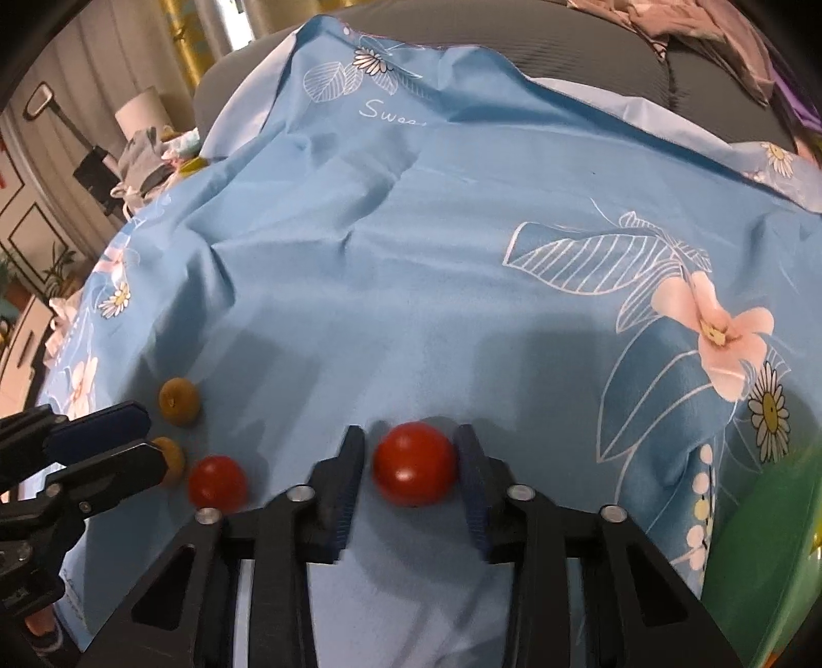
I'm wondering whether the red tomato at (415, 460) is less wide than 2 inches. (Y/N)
Y
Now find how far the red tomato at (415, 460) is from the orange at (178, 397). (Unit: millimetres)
roughly 130 millimetres
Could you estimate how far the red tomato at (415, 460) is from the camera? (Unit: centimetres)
roughly 10.1 centimetres
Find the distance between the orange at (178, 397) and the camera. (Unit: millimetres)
roughly 135 millimetres
